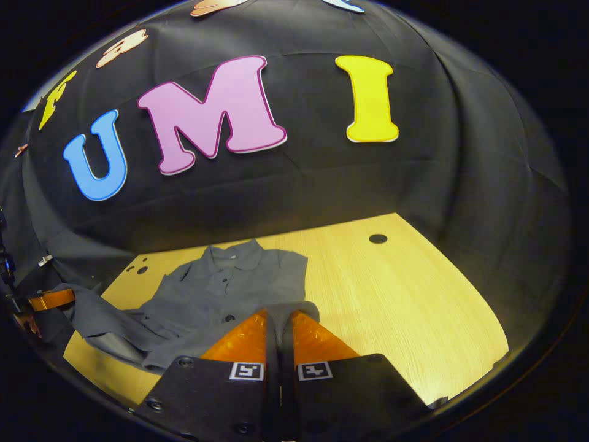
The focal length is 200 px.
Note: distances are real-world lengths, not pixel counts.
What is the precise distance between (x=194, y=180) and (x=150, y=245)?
1.278 ft

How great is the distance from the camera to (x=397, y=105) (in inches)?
15.87

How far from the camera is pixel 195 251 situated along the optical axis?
24.78 inches

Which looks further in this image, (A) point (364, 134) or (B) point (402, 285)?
(A) point (364, 134)

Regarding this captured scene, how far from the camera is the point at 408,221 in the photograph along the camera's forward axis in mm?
645

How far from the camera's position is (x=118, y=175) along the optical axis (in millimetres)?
395

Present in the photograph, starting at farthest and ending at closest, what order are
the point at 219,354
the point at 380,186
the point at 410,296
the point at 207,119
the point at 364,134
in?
the point at 380,186 → the point at 364,134 → the point at 207,119 → the point at 410,296 → the point at 219,354

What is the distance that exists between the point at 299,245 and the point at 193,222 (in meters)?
0.341

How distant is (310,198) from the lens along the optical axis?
0.567 m

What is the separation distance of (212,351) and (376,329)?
0.951 feet

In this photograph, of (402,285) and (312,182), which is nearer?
(402,285)

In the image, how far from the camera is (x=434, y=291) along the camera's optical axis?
0.296 meters

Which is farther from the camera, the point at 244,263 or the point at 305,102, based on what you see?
the point at 244,263

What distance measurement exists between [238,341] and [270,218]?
1.697 ft

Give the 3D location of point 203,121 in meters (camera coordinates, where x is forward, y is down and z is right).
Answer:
(0.371, -0.271, -0.207)

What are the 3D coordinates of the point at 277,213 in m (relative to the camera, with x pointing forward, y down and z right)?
(0.589, -0.024, -0.052)

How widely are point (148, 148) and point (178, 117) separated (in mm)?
132

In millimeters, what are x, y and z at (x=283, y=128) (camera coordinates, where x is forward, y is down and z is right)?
(424, -251, -20)

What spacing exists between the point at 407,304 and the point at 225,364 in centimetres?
35.0

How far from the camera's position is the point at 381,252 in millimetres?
465

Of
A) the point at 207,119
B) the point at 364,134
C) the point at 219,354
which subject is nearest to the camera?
the point at 219,354

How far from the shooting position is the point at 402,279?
1.170 feet

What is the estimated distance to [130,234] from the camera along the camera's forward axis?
0.534 meters
